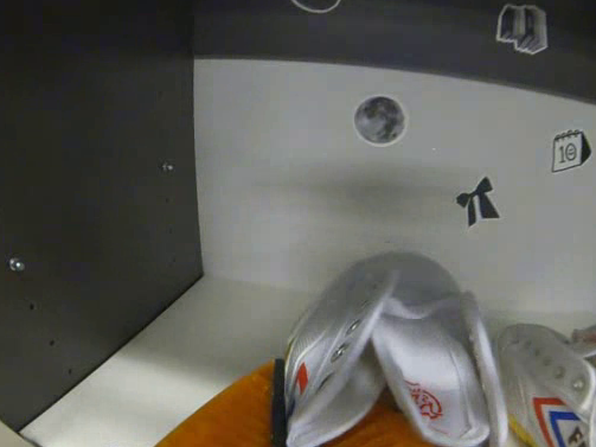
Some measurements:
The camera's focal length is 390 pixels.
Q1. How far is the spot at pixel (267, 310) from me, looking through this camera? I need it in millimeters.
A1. 331

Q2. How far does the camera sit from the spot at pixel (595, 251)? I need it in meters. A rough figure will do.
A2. 0.31

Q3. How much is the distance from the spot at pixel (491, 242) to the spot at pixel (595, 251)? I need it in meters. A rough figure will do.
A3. 0.13

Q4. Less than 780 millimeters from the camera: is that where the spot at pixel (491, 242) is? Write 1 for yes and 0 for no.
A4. 1

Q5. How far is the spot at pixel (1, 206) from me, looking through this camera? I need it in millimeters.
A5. 124

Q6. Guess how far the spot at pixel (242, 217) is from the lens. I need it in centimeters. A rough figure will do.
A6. 36

